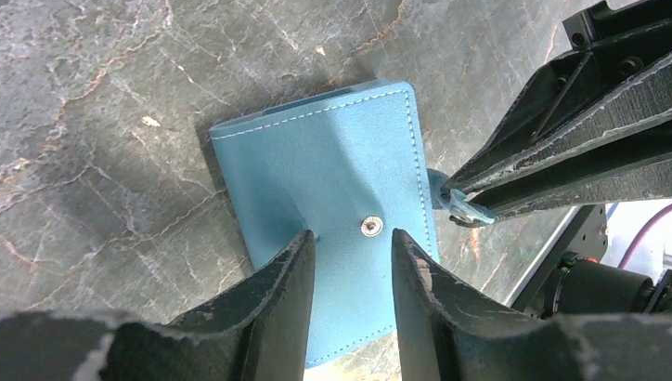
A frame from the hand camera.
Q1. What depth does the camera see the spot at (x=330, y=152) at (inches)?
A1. 5.5 in, roughly.

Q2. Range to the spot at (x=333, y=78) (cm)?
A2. 17.3 cm or so.

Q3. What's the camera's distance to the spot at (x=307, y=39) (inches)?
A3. I'd say 6.4 in.

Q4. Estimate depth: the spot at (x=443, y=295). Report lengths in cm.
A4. Estimated at 8.4 cm.

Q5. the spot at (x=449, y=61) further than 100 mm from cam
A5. Yes

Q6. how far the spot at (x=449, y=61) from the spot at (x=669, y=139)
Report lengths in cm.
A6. approx 11.5 cm

